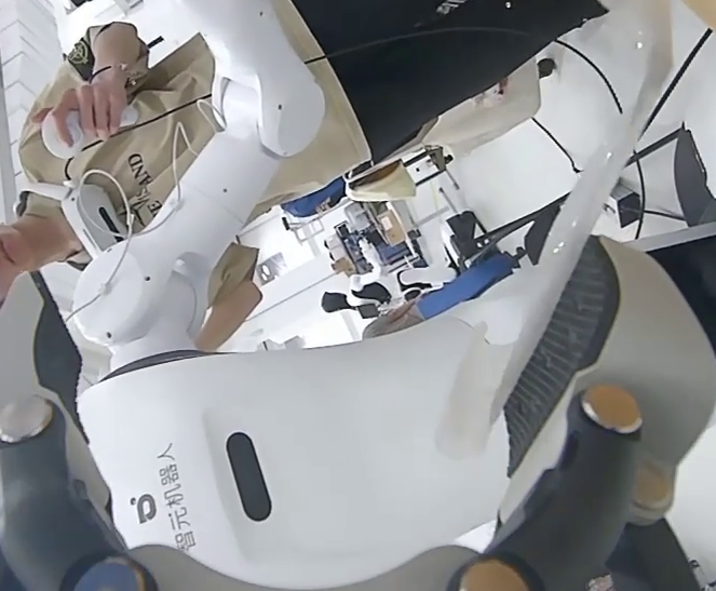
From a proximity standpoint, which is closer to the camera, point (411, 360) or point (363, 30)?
point (411, 360)

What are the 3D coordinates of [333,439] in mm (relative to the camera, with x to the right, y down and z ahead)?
(-23, 124, 456)

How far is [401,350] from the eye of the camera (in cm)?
51.1

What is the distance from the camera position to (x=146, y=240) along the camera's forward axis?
530mm

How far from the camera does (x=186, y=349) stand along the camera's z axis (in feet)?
1.792

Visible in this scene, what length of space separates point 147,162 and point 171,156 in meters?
0.044

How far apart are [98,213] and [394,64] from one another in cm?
54.2

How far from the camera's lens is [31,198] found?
0.849 meters

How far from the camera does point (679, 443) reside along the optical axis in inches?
3.33

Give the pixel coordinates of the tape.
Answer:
(638,82)

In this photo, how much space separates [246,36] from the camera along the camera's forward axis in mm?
432

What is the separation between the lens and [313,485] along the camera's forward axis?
0.435 meters

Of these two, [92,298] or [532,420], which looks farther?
[92,298]

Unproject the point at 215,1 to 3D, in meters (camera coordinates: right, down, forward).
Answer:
(-0.120, -0.238, 0.396)

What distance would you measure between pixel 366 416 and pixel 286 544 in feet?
0.380

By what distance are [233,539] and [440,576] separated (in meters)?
0.372

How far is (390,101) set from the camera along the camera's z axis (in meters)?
0.829
